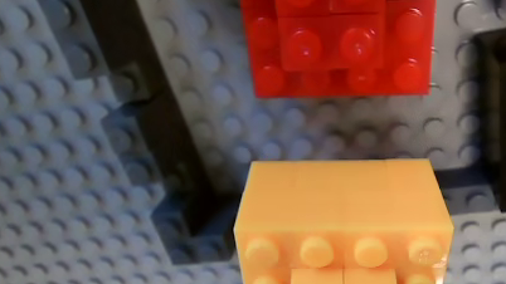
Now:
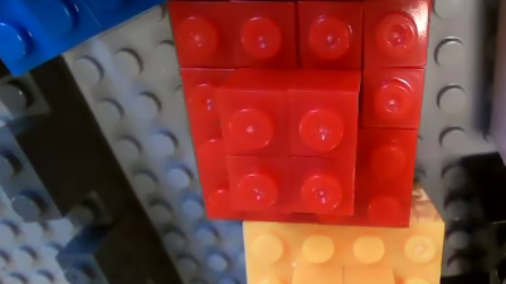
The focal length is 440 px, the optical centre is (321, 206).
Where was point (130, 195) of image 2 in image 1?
[165, 79]
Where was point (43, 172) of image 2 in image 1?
[95, 27]
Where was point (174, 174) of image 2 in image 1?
[207, 56]
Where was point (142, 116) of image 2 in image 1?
out of view
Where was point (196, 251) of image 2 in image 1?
[223, 143]
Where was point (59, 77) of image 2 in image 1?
out of view
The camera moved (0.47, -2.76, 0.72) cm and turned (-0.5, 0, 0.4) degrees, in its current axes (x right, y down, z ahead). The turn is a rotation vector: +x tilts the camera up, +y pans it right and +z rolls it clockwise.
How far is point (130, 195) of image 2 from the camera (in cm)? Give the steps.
Same point in image 1: (165, 79)
Lens distortion: small
Without the rotation = (165, 79) rotated by (0.5, 0, -0.4) degrees = (164, 76)
Shift in y = 76 - 195 = -119 px
Pixels from centre = 76 - 206 = -130 px
Depth = (focal length × move down - pixels from centre × move ahead) / shift = (440 × (-2.76) - (-130) × 0.72) / (-119) = (-1214.4 - (-93.6)) / (-119) = -1120.8 / (-119) = 9.4 cm
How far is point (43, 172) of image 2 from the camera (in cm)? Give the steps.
Same point in image 1: (95, 27)
Lens distortion: small
Without the rotation = (95, 27) rotated by (0.5, 0, -0.4) degrees = (93, 24)
Shift in y = 24 - 172 = -148 px
Pixels from centre = 24 - 206 = -182 px
Depth = (focal length × move down - pixels from centre × move ahead) / shift = (440 × (-2.76) - (-182) × 0.72) / (-148) = (-1214.4 - (-131.04)) / (-148) = -1083.36 / (-148) = 7.3 cm
